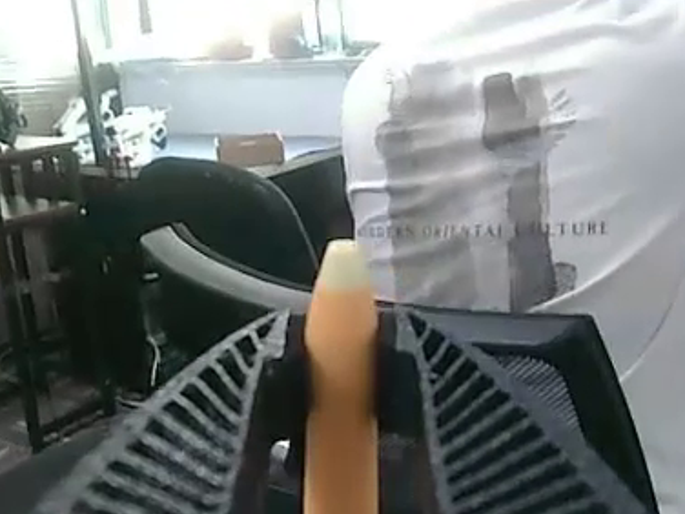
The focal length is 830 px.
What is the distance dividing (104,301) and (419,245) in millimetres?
1889

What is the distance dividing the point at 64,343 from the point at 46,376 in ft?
0.373

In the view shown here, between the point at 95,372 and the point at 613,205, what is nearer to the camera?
the point at 613,205

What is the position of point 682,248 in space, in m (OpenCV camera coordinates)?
(0.300, -0.007, 0.715)

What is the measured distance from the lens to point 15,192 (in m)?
2.343

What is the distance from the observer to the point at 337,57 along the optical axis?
2443mm

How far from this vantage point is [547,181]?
690 millimetres

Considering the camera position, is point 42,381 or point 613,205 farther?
point 42,381

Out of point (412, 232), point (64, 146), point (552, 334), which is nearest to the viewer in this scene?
point (552, 334)

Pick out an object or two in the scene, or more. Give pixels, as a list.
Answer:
- pencil (341,471)

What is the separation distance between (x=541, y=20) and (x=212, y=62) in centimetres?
214.8

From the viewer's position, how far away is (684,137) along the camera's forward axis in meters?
0.671

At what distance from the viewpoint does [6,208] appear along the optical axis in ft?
7.525

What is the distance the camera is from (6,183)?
2.322m

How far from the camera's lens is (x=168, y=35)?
2.810 meters

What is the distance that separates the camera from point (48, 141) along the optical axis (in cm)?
228.7

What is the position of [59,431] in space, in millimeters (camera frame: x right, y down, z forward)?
(-767, 470, 2362)

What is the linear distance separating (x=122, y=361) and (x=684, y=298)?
6.655 ft
